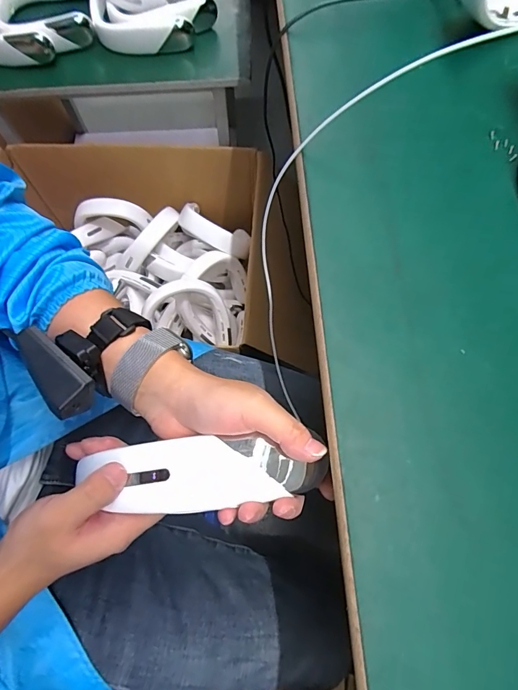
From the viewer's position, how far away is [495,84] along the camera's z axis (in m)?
0.379

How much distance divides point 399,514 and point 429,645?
2.60 inches

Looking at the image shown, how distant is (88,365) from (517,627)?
304 mm

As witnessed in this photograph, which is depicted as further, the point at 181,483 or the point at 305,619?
the point at 305,619

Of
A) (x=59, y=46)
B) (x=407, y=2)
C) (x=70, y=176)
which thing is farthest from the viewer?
(x=70, y=176)

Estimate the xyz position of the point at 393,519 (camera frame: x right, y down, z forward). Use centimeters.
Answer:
(7.9, 10.4, 24.1)

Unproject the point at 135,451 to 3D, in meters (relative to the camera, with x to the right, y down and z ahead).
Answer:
(-0.089, 0.077, 0.279)

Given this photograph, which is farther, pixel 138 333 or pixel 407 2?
pixel 407 2

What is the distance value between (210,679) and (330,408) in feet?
1.073

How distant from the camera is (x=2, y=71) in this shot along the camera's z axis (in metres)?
0.766

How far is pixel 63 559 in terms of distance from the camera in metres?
0.251

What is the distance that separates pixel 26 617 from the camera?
1.085ft

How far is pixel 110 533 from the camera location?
0.870 ft

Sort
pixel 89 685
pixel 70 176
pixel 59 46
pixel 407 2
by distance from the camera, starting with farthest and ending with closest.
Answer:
pixel 70 176
pixel 59 46
pixel 407 2
pixel 89 685

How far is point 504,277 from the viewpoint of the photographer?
0.992ft

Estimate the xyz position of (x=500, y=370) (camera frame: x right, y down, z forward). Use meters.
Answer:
(0.159, 0.018, 0.275)

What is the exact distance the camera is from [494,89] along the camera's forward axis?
0.377m

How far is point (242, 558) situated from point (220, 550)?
27mm

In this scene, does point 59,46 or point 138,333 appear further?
point 59,46

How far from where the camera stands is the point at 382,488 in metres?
0.246

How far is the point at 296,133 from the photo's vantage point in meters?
0.354

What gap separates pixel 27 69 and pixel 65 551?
898 mm

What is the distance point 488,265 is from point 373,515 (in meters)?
0.202
